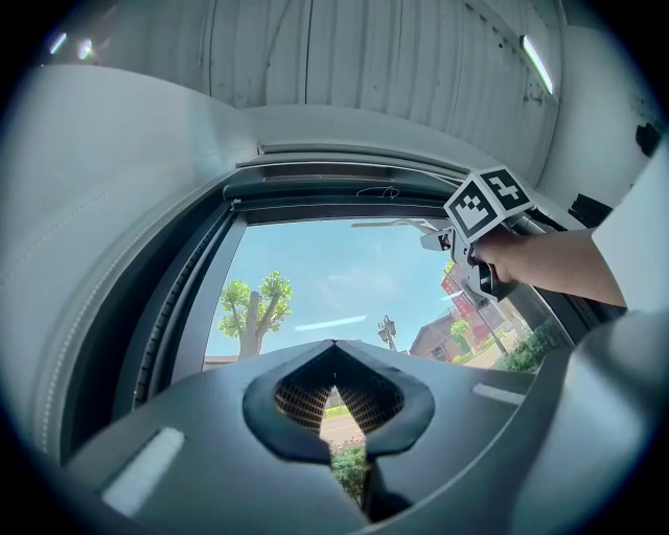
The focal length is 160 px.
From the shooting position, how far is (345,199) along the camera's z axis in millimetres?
366

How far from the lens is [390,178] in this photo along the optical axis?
104.8 cm

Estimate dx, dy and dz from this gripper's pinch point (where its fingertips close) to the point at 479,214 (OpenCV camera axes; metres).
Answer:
(0.157, -0.109, 0.030)

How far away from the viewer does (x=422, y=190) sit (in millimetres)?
427

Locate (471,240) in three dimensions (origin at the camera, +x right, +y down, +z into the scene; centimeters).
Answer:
(16.8, -2.8, 15.8)

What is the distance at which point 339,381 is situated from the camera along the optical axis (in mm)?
93

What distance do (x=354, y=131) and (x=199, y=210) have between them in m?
1.135

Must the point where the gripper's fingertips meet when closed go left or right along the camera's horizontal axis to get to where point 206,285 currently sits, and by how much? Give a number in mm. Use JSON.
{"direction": "left", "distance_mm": 187}

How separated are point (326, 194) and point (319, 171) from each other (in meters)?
0.738

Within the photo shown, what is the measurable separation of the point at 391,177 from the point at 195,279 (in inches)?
48.47

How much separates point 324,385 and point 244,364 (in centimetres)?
5.3

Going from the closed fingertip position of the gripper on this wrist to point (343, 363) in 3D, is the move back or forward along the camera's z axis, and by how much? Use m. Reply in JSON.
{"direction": "back", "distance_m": 0.022}

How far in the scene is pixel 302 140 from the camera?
850 mm

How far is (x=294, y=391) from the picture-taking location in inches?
2.59

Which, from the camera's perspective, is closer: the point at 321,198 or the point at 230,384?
the point at 230,384

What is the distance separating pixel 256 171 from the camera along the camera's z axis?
2.201ft

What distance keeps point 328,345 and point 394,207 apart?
1.347 ft

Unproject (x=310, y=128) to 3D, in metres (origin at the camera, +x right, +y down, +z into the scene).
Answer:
(-0.152, -0.881, 0.842)

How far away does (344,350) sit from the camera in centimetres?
8.6

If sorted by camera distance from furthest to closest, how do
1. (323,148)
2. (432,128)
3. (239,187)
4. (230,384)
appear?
(432,128) → (323,148) → (239,187) → (230,384)

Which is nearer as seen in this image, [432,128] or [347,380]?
[347,380]

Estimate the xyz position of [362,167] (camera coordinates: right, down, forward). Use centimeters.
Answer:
(19.4, -67.2, 100.6)

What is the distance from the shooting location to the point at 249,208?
12.57 inches

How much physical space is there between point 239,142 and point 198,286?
0.619 meters

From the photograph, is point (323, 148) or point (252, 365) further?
point (323, 148)

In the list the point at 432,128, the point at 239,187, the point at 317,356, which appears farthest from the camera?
the point at 432,128

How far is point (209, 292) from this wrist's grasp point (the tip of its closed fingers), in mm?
206
